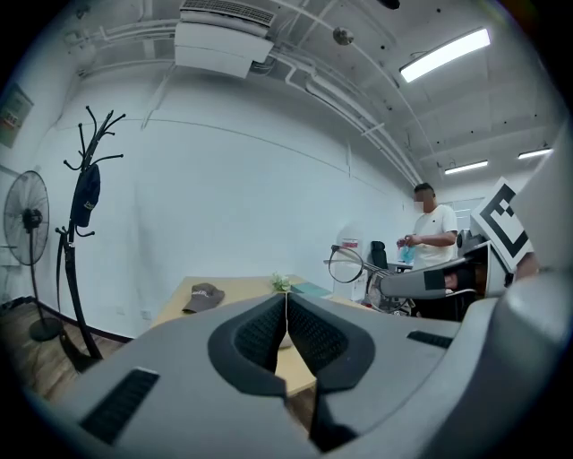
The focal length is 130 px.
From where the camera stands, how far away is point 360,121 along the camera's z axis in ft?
6.206

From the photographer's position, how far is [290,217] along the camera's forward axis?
5.433ft

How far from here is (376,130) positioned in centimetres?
202.5

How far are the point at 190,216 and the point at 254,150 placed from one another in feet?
3.488

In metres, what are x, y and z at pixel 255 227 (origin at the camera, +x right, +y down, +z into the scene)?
(-0.354, -0.005, 1.432)

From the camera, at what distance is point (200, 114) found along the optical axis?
3.913ft

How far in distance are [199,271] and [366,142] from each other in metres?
4.225

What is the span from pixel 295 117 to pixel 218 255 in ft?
7.609

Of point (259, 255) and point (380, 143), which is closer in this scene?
point (259, 255)

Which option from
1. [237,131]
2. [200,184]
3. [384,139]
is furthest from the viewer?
[384,139]

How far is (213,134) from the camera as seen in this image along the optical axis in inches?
50.21

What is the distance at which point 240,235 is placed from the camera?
1348 millimetres

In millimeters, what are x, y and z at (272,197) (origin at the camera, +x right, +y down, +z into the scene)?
(-186, -353, 1561)

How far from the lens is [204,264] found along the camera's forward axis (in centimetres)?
115.8

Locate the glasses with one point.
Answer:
(345,264)

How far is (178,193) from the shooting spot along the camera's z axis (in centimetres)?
109.3

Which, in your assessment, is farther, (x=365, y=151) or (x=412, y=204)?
(x=412, y=204)

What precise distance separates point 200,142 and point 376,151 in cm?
408.7
